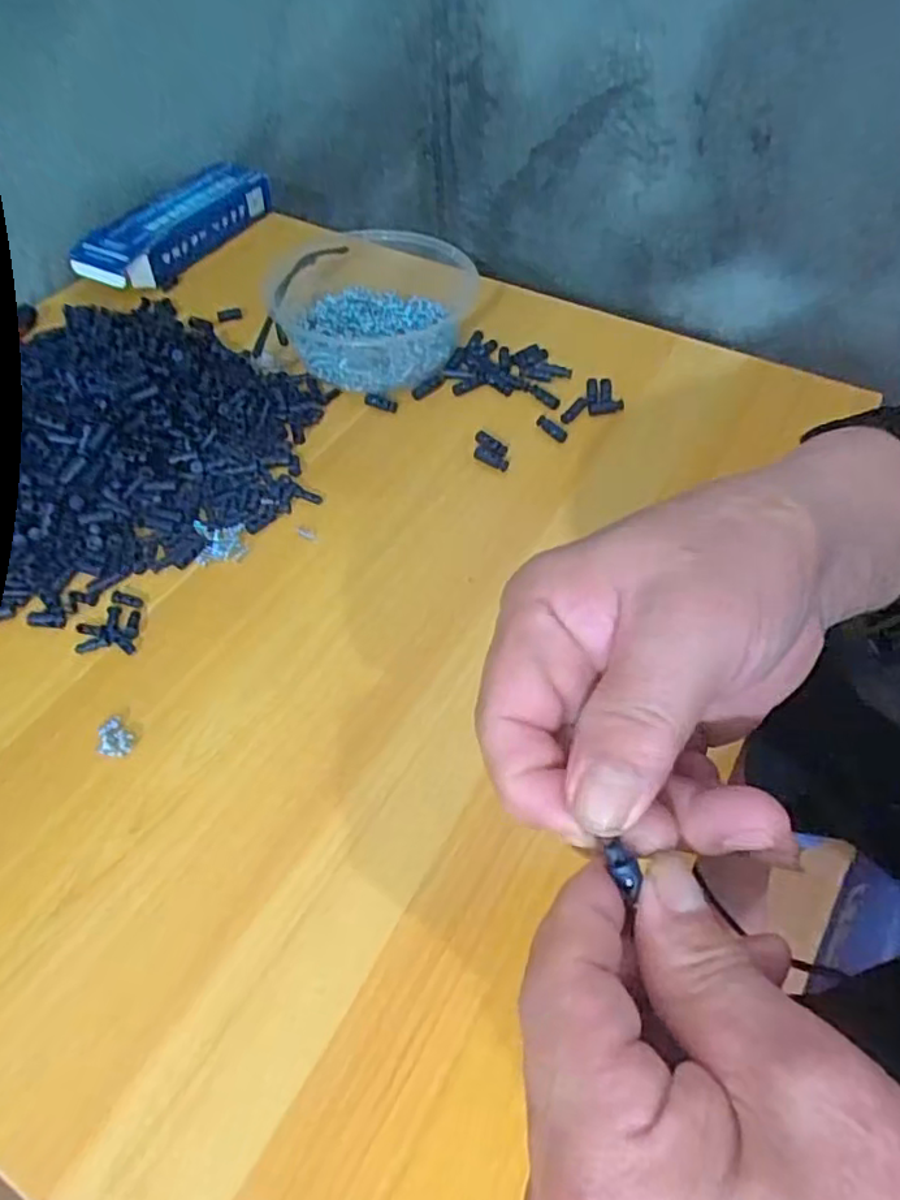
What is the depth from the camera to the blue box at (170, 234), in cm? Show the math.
Opposite edges: (82, 278), (267, 177)
Physical span parallel to the image plane ~ 17.2 cm
Span in pixels = sqrt((267 - 82)**2 + (278 - 177)**2) = 211 px
Focal length ~ 760 px
Distance from the camera = focal length * physical span / span in pixels = 760 * 17.2 / 211 = 62.0 cm
